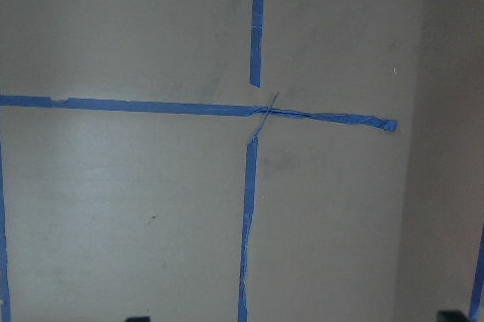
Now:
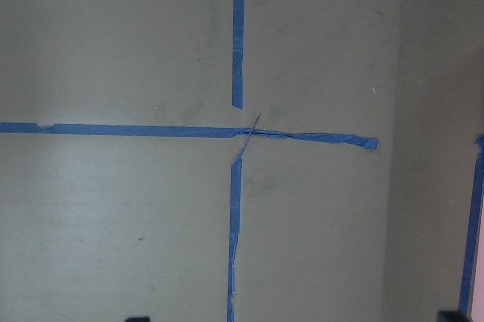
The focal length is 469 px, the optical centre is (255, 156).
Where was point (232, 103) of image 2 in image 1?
[249, 80]
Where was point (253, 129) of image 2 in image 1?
[270, 108]
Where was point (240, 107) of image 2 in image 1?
[258, 85]
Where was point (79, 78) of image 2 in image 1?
[94, 52]
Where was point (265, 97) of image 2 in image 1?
[284, 75]
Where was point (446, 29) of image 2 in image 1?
[471, 9]
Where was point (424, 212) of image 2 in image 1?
[441, 197]
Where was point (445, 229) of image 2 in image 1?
[462, 215]
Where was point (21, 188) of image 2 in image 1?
[34, 163]
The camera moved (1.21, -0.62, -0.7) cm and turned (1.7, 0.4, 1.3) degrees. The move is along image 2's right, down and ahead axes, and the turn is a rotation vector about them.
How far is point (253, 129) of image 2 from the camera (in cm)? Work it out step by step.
In image 1: (270, 108)
Lens distortion: small
With the camera's turn undone = (270, 108) rotated by (-1.7, -0.4, -1.3) degrees = (266, 122)
Parallax in x = 266 - 253 = 13 px
Pixels from centre = 266 - 255 = 11 px
Depth = (focal length × move right - pixels from centre × move ahead) / parallax = (469 × 1.21 - 11 × (-0.7)) / 13 = (567.49 - (-7.7)) / 13 = 575.19 / 13 = 44.2 cm
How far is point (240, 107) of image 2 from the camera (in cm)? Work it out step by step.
In image 1: (258, 85)
Lens distortion: small
With the camera's turn undone = (258, 85) rotated by (-1.7, -0.4, -1.3) degrees = (253, 99)
Parallax in x = 253 - 240 = 13 px
Pixels from centre = 253 - 255 = -2 px
Depth = (focal length × move right - pixels from centre × move ahead) / parallax = (469 × 1.21 - (-2) × (-0.7)) / 13 = (567.49 - 1.4) / 13 = 566.09 / 13 = 43.5 cm
